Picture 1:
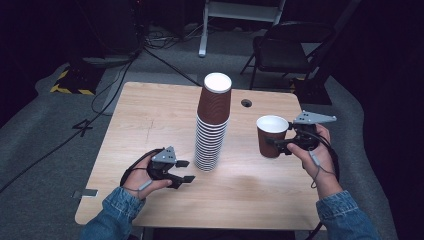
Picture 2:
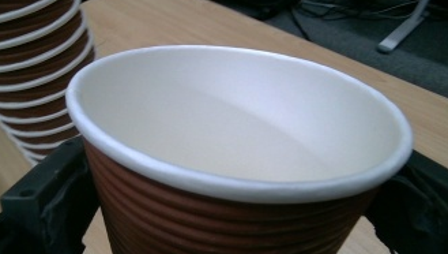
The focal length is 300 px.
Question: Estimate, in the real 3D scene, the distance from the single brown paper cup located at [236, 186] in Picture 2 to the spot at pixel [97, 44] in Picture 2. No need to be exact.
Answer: Roughly 50 cm

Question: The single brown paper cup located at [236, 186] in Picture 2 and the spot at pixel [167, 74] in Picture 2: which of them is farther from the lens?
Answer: The spot at pixel [167, 74] in Picture 2

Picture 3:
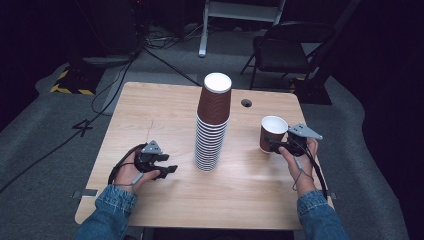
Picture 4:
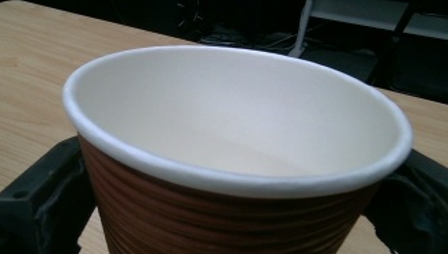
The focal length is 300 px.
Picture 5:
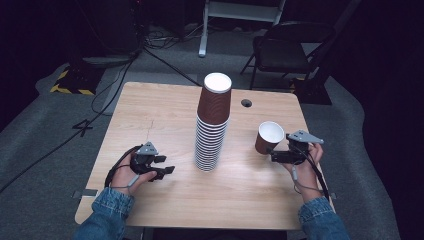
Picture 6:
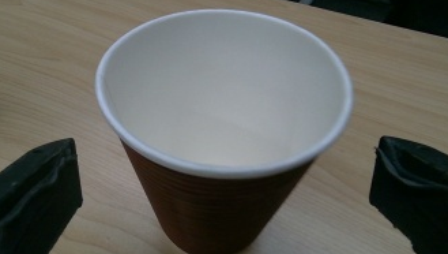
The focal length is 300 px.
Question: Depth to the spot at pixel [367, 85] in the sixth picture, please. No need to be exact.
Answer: Roughly 29 cm

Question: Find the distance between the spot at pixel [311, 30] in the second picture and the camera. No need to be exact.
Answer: Roughly 167 cm

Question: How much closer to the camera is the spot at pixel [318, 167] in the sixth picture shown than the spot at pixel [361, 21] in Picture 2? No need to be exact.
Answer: 152 cm

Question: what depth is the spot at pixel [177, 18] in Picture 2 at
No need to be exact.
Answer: Roughly 53 cm

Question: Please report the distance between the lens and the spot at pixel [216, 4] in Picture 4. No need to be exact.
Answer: Roughly 197 cm

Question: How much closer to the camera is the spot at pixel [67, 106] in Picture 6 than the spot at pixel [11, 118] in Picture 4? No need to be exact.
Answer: 4 cm

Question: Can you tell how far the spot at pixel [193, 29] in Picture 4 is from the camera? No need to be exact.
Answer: Roughly 185 cm

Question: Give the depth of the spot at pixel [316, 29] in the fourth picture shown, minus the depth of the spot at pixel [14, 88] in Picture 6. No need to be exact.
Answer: 177 cm

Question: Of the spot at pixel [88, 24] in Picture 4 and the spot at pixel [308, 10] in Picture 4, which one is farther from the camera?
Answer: The spot at pixel [308, 10] in Picture 4

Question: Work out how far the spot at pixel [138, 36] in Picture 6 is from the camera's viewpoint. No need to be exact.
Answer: Roughly 13 cm

